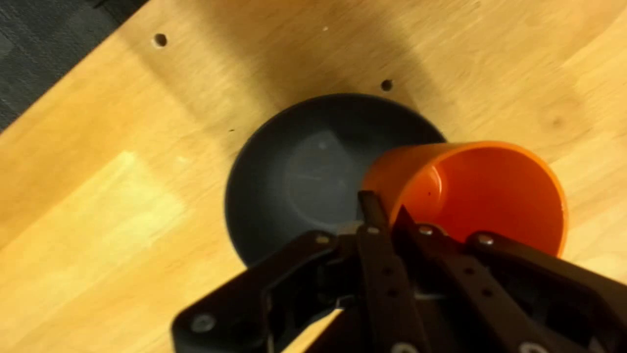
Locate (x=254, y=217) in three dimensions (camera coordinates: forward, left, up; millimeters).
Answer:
(290, 49, -32)

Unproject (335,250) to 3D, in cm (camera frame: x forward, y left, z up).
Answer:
(11.8, -0.7, -2.4)

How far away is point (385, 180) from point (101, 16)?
1.085 meters

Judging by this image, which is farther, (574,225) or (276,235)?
(574,225)

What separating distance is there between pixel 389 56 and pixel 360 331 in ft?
0.780

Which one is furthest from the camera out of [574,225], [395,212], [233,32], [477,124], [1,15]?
[1,15]

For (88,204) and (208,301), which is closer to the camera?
(208,301)

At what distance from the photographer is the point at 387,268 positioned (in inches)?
3.86

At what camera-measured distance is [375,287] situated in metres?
0.090

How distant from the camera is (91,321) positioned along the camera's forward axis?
363 millimetres

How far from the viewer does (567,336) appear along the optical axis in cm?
9.9

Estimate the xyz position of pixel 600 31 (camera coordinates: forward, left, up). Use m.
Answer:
(0.278, -0.220, 0.113)

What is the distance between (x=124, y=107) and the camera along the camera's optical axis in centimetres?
28.3

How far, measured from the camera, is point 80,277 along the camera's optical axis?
342mm

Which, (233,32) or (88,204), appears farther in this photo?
(88,204)

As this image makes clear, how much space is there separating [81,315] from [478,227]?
0.379 meters

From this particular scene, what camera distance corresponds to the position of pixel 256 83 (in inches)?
11.06

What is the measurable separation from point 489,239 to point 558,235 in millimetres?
65

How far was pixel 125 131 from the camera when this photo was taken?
0.291 metres

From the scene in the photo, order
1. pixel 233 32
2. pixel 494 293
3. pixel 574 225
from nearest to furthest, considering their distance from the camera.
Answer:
1. pixel 494 293
2. pixel 233 32
3. pixel 574 225

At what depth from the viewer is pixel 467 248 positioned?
0.122 meters

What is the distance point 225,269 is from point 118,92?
0.593 ft

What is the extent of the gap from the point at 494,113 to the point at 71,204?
1.211 feet
